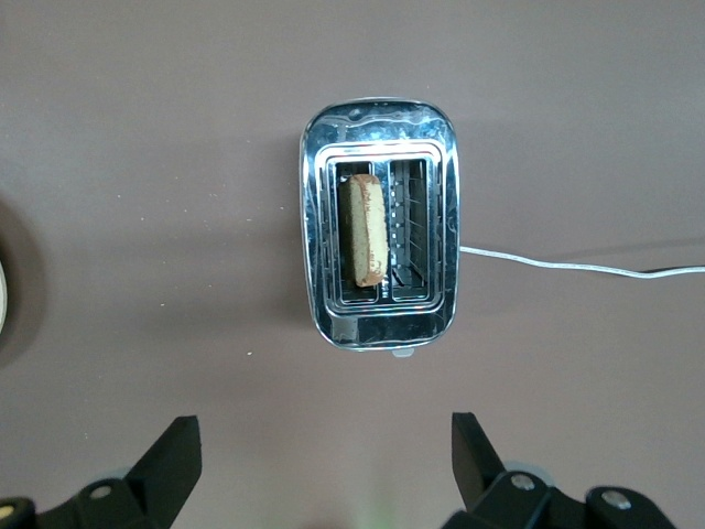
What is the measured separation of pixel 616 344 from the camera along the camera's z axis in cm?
65.3

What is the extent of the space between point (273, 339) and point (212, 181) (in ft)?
0.784

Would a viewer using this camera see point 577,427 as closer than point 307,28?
No

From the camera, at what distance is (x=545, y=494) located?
0.326 ft

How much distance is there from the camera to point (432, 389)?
65.2 centimetres

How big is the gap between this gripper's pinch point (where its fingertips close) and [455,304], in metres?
0.301

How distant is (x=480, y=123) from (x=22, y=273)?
66.0 cm

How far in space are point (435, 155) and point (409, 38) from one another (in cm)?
23.8

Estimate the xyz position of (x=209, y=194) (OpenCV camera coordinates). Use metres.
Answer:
(-0.196, -0.097, 0.575)

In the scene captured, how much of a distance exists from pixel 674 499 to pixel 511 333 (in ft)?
1.419

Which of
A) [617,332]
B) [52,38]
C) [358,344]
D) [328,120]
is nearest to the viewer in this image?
[328,120]

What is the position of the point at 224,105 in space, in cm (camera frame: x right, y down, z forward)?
(-17.1, -21.0, 55.3)

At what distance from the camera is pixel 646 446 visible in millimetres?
694

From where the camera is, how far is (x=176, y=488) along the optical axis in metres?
0.132

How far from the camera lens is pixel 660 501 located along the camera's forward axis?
71.8 centimetres

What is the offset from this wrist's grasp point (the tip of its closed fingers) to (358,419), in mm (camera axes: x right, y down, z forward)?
(16, 176, 492)

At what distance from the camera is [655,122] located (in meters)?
0.587

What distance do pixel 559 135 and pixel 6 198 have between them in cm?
75.0

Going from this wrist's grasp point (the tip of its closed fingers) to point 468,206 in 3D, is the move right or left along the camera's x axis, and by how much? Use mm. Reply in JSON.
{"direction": "right", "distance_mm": 170}

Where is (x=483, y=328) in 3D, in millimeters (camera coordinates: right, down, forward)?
(191, 94, 636)

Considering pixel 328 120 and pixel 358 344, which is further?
pixel 358 344

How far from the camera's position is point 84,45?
52.9cm

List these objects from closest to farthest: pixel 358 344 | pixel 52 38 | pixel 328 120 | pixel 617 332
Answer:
1. pixel 328 120
2. pixel 358 344
3. pixel 52 38
4. pixel 617 332

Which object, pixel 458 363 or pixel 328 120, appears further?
pixel 458 363

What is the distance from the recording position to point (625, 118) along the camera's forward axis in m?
0.584

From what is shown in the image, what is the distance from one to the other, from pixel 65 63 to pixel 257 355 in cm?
45.5

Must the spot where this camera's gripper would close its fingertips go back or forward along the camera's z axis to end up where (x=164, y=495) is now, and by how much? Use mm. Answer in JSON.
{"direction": "back", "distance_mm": 42}
